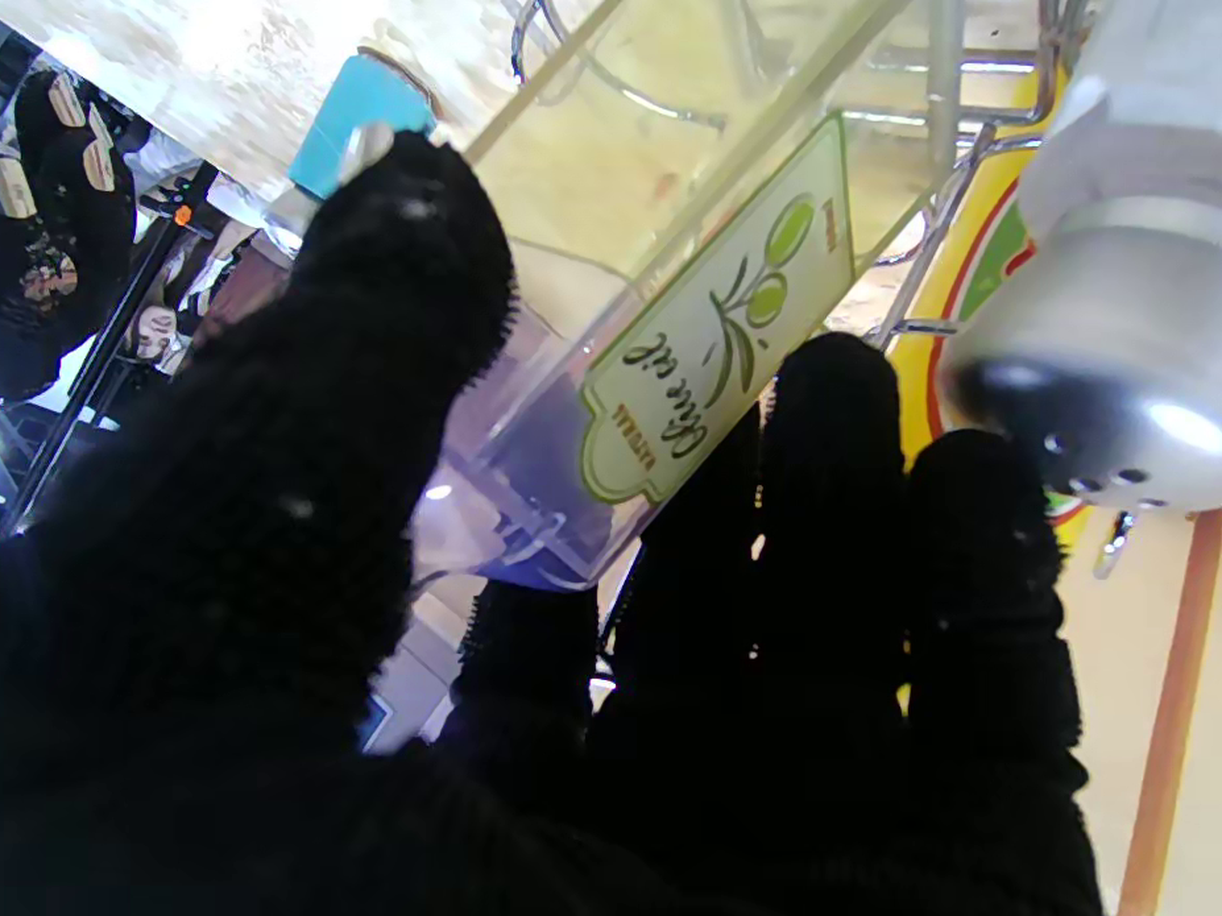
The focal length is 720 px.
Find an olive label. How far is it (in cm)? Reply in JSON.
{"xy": [703, 331], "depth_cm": 10.5}
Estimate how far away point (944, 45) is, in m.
0.107
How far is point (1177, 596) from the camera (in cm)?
31.5
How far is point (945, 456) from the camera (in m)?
0.104
